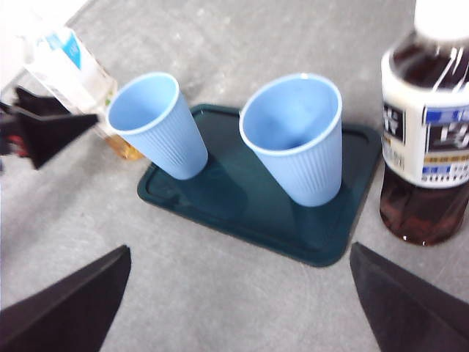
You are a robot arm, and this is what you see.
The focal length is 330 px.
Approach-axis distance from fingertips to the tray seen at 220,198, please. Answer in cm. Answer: 24.0 cm
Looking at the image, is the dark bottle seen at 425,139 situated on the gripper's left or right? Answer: right
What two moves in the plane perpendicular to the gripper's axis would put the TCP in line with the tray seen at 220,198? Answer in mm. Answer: left: 24 mm / down: 90 mm
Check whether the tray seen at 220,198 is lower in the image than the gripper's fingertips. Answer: no
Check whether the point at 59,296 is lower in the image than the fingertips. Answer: yes
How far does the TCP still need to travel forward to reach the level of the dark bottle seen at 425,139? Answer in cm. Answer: 6.3 cm
